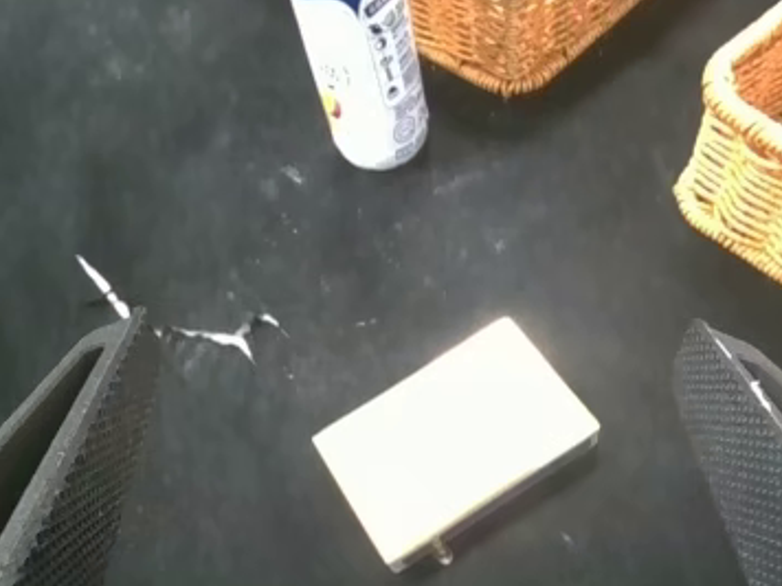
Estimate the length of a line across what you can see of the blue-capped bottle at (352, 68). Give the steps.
Actual size ≈ 4.7 cm
Edges: (313, 76), (415, 57)
Size in the image = √((415 - 313)² + (76 - 57)²) = 104 px
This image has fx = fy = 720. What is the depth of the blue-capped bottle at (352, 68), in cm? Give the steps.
Depth = focal length × actual size / size in the image = 720 × 4.7 / 104 = 32.5 cm
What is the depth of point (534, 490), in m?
0.283
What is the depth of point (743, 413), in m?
0.108
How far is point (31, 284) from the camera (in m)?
0.392
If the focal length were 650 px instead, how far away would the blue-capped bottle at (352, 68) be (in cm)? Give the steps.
Depth = focal length × actual size / size in the image = 650 × 4.7 / 104 = 29.4 cm
